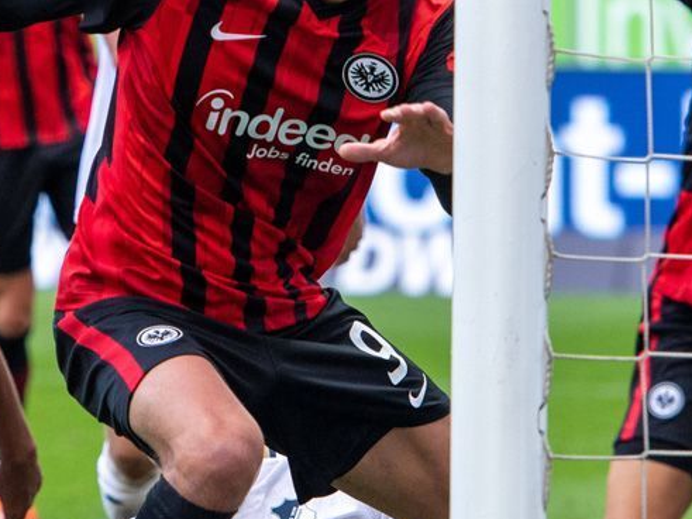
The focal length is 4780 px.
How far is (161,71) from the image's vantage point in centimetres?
883

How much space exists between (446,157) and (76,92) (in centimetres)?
1052

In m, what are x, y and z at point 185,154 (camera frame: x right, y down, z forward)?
(-0.30, -0.20, 8.92)

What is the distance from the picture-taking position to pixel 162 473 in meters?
8.17

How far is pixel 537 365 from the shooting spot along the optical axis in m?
7.18

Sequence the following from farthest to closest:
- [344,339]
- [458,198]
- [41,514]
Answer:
[41,514] → [344,339] → [458,198]

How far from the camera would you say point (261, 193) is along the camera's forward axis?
897 centimetres

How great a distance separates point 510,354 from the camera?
23.5 ft

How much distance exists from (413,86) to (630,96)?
19896 mm

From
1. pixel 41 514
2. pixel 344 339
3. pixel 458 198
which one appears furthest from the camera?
pixel 41 514

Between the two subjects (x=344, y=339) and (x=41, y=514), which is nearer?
(x=344, y=339)

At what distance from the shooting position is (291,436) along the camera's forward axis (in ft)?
29.1

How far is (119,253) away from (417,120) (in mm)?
1627

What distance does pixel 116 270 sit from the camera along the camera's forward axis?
8999mm

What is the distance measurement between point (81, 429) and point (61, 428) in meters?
0.09

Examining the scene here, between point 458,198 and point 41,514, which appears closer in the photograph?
point 458,198

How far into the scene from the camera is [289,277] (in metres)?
9.13

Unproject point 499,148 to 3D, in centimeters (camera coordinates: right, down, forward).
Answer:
(23, -17, 718)

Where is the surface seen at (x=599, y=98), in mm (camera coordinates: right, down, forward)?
(1523, -970, 28770)

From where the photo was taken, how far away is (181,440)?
8064 millimetres

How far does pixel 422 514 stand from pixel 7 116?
9316 mm

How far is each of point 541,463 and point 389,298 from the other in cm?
2196
